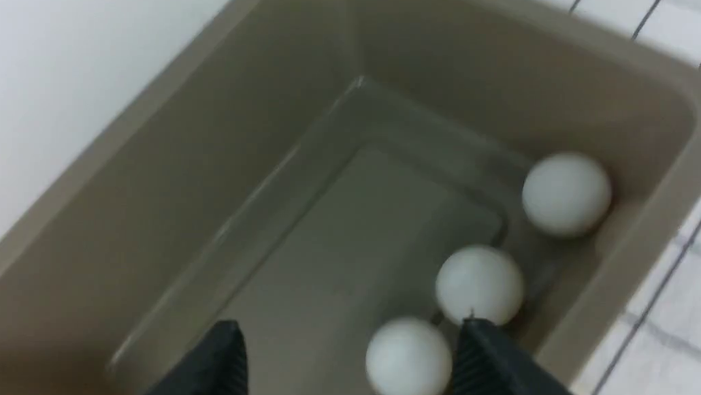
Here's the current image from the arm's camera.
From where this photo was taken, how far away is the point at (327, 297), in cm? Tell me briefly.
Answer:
The camera is separated from the point at (327, 297) by 32 cm.
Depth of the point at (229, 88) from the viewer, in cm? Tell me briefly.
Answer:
From the viewpoint of this photo, the point at (229, 88) is 30 cm away.
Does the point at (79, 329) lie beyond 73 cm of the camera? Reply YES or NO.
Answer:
NO
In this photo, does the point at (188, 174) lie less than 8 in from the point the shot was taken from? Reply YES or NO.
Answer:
NO
